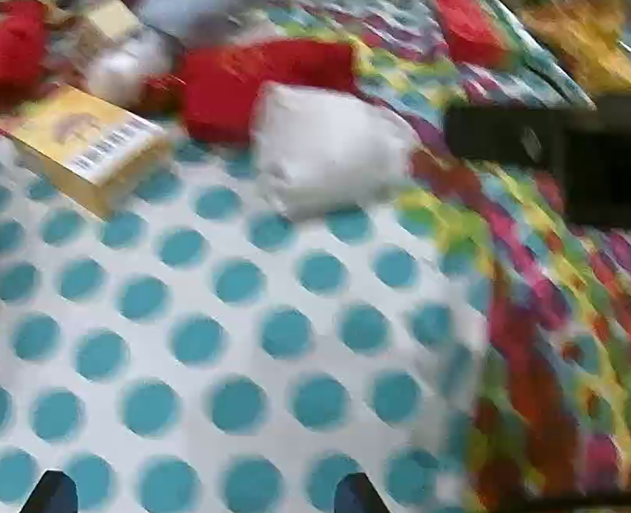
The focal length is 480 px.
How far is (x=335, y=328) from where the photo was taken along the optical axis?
21.3cm

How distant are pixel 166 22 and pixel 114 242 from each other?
0.504 feet

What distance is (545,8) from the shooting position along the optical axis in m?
0.412

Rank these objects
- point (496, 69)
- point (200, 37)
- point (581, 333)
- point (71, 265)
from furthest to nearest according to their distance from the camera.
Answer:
1. point (496, 69)
2. point (200, 37)
3. point (581, 333)
4. point (71, 265)

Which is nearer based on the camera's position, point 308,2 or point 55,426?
point 55,426

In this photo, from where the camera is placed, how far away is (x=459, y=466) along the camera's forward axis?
18.3 cm

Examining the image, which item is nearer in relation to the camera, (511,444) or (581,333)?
(511,444)

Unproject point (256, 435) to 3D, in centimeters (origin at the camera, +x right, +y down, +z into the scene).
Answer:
(-2.2, 7.0, 17.9)

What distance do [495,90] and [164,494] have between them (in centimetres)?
37.8

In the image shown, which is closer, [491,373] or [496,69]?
[491,373]

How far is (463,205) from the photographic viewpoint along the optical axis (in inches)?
10.07

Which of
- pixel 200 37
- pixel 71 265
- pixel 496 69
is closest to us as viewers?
pixel 71 265

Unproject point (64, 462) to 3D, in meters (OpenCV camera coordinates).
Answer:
(-0.098, 0.080, 0.157)

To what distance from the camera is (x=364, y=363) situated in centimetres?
20.5

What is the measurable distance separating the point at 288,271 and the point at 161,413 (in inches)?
3.52

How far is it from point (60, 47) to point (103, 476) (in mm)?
350

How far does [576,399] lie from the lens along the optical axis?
212 millimetres

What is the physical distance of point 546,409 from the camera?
206 millimetres

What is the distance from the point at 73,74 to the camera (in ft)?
1.024

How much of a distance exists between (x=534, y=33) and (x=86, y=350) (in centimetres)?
47.6

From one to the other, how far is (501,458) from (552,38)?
0.397 m

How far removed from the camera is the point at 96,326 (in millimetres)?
196

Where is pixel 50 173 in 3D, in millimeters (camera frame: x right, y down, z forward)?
(-141, -51, 232)
